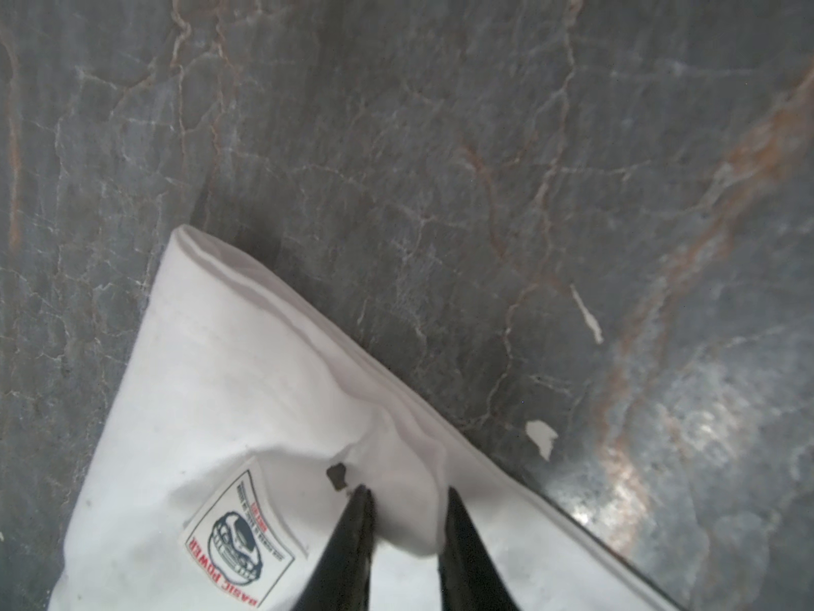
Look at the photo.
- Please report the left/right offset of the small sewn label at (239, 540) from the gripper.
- That's 2.3in to the left.
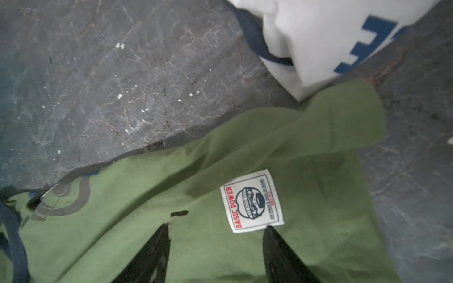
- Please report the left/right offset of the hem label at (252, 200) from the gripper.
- That's 1.1in to the right.
